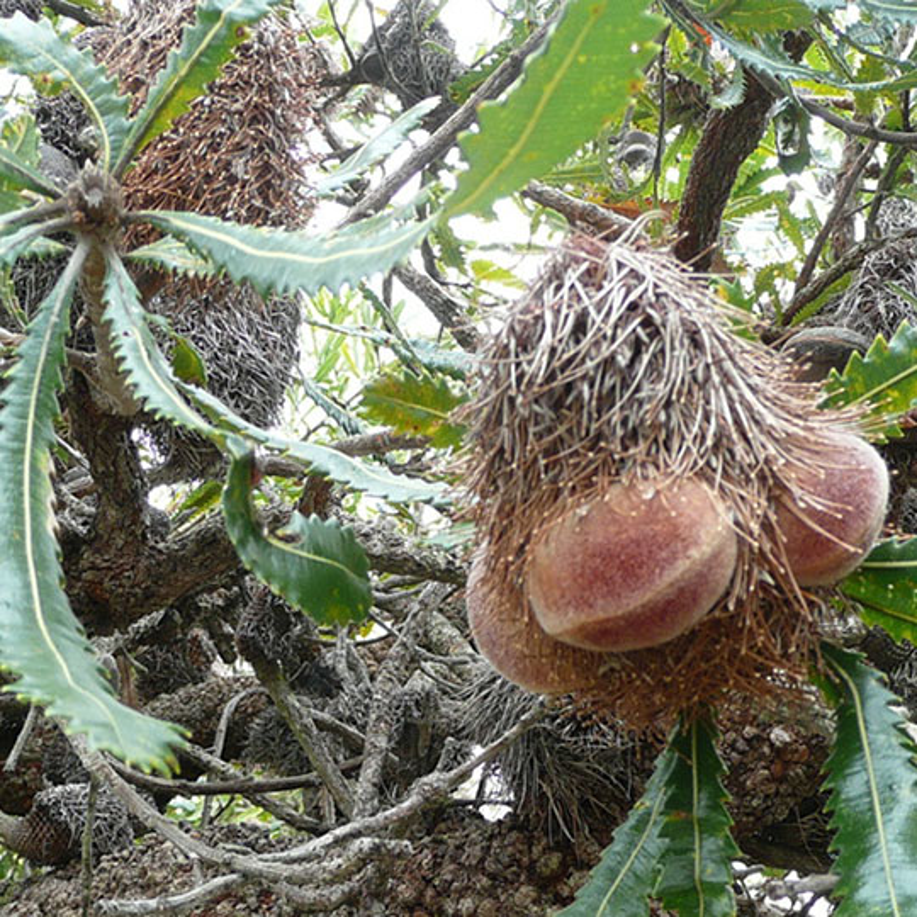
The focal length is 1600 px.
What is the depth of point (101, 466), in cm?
46.3
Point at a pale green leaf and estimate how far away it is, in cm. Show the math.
Position in the image: (294, 252)
Opposite edges: (141, 214), (403, 255)
Span in pixels = sqrt((403 - 141)^2 + (255 - 214)^2) = 265 px
Physical span ≈ 5.5 cm
Distance = focal length * physical span / span in pixels = 1600 * 5.5 / 265 = 33.2 cm
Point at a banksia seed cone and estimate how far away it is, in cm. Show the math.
Position in the image: (668, 483)
Opposite edges: (600, 241), (681, 707)
Span in pixels = sqrt((681 - 600)^2 + (707 - 241)^2) = 473 px
Physical span ≈ 9.6 cm
Distance = focal length * physical span / span in pixels = 1600 * 9.6 / 473 = 32.5 cm
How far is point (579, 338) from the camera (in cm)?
32.7
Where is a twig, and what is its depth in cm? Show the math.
Position in the image: (415, 797)
Opposite edges: (272, 861), (544, 715)
Span in pixels = sqrt((544 - 272)^2 + (861 - 715)^2) = 309 px
Physical span ≈ 8.0 cm
Distance = focal length * physical span / span in pixels = 1600 * 8.0 / 309 = 41.4 cm
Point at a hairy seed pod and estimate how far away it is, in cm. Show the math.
Position in the image: (632, 566)
Opposite edges: (532, 607), (731, 525)
Span in pixels = sqrt((731 - 532)^2 + (607 - 525)^2) = 215 px
Physical span ≈ 4.1 cm
Distance = focal length * physical span / span in pixels = 1600 * 4.1 / 215 = 30.5 cm
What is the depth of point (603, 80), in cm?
29.0
